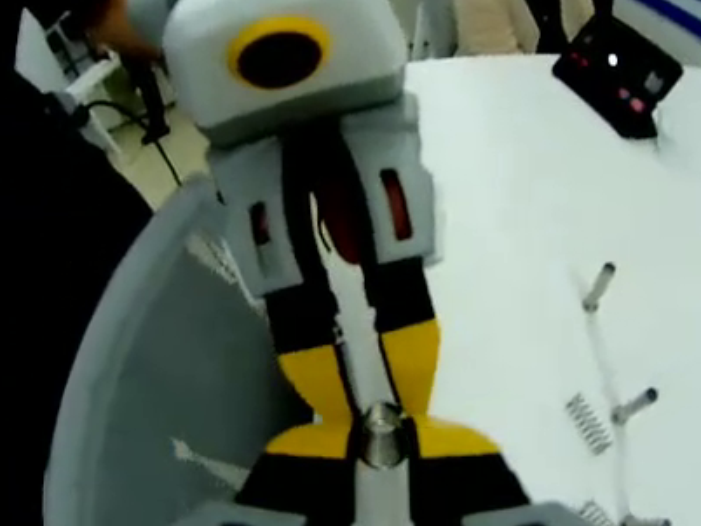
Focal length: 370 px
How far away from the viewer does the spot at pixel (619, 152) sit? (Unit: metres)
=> 0.367 m.
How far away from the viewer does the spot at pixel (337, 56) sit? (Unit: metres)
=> 0.086 m.
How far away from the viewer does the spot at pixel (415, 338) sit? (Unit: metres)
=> 0.119 m.
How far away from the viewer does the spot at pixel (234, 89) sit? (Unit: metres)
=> 0.092 m.
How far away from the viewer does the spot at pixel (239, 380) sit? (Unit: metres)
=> 0.299 m.
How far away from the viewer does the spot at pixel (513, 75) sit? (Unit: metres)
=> 0.526 m.
